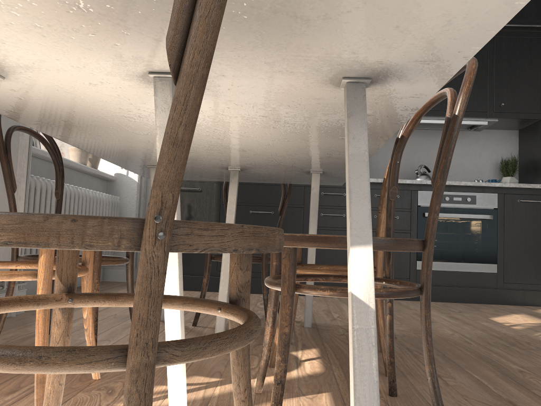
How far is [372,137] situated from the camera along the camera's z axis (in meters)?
1.39

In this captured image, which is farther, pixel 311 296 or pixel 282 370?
pixel 311 296

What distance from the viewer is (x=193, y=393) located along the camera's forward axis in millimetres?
1302

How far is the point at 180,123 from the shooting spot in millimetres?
384

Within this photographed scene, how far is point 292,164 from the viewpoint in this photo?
6.36ft

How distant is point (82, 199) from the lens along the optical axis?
339 cm

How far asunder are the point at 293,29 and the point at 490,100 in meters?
3.78

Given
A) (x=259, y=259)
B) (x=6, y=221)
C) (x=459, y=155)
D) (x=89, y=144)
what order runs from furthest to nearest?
(x=459, y=155), (x=259, y=259), (x=89, y=144), (x=6, y=221)

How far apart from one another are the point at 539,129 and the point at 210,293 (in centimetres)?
307

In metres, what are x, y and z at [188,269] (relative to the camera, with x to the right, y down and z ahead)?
(-0.65, 0.50, 3.74)

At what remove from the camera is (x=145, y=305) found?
38 centimetres

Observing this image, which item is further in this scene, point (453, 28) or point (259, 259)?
point (259, 259)

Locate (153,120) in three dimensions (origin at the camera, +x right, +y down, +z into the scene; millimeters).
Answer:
(-323, -238, 1295)

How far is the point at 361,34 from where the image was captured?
2.31 feet

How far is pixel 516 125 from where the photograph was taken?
13.6 ft

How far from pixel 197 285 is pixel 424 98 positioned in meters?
2.99

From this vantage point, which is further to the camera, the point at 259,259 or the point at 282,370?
the point at 259,259

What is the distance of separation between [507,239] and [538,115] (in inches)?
44.3

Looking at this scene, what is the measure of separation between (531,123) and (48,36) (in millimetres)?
4250

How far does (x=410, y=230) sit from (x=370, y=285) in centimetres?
312

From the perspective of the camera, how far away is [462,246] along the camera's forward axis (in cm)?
368

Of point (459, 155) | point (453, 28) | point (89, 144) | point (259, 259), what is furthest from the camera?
point (459, 155)

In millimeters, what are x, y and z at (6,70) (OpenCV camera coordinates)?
(-524, -272, 929)
